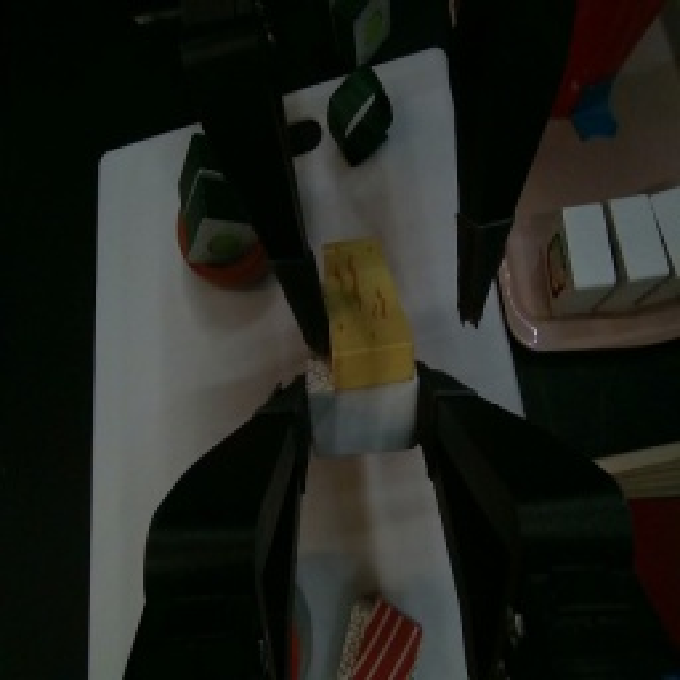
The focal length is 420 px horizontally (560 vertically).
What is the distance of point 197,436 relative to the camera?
0.232 metres

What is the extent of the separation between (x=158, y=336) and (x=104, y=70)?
17.3cm

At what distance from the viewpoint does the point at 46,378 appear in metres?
0.254

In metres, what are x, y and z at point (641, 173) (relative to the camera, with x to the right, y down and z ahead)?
(0.158, -0.065, 0.218)

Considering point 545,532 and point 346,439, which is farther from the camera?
point 346,439

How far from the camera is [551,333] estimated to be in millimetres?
209

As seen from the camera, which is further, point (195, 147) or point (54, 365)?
point (54, 365)

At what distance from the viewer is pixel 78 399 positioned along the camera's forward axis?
24.8 cm

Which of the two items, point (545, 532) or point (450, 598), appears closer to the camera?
point (545, 532)

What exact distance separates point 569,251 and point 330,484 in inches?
5.66

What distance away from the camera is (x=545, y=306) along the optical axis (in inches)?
8.41

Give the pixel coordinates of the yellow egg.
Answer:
[359,304]

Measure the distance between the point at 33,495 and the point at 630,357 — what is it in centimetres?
32.9

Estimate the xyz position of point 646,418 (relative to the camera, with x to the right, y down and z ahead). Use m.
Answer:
(0.147, 0.029, 0.200)

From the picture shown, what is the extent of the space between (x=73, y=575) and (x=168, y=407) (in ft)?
0.270

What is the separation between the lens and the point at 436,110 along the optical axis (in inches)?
9.95

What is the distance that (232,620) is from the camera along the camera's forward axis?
6.9 cm

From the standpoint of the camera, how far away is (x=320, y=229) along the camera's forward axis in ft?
0.806
